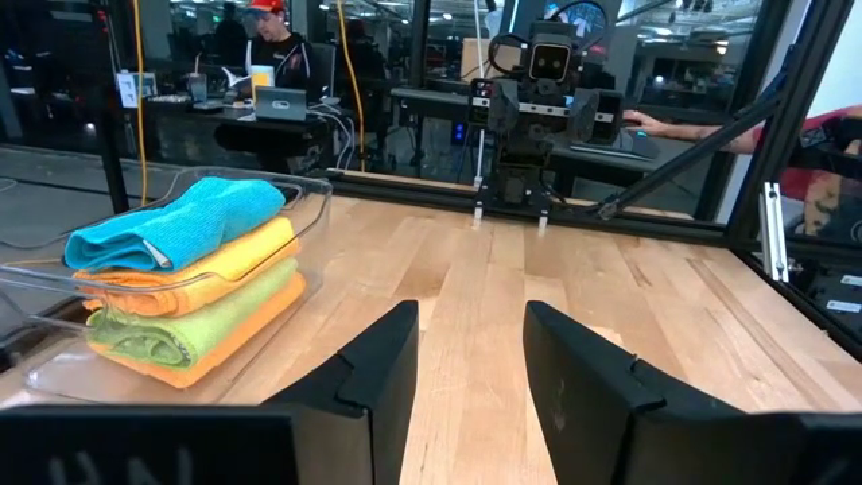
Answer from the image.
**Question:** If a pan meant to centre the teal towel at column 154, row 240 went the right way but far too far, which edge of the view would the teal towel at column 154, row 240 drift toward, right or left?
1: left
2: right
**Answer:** 2

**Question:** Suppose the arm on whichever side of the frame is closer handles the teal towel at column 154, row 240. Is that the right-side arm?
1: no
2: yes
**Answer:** 1

